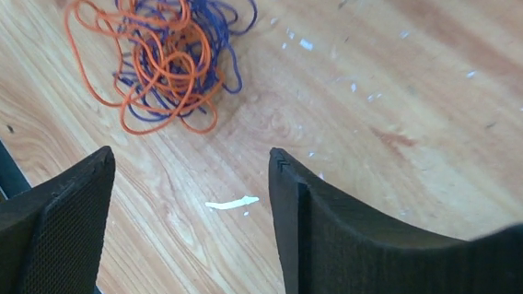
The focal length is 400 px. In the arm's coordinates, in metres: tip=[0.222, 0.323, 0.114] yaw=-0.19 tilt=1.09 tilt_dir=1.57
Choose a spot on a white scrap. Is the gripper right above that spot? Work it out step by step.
White scrap: at (248, 200)
Where the gripper would land: (253, 168)
Error right in the image ~ -0.003 m
Error up in the image ~ -0.019 m
Image right, in the arm's axes = (cos(yaw), sin(yaw)) = (cos(-0.19), sin(-0.19)) = (0.982, -0.189)
Image up, in the arm's axes = (-sin(yaw), cos(yaw)) = (0.189, 0.982)
Move = error right * image right + error up * image up = -0.003 * (0.982, -0.189) + (-0.019) * (0.189, 0.982) = (-0.007, -0.018) m
Target = tip + move = (0.222, 0.323) + (-0.007, -0.018) = (0.215, 0.305) m
Distance to move = sqrt((-0.007)**2 + (-0.018)**2) = 0.019 m
Lined up (within 0.02 m)? 0.019 < 0.02, so yes
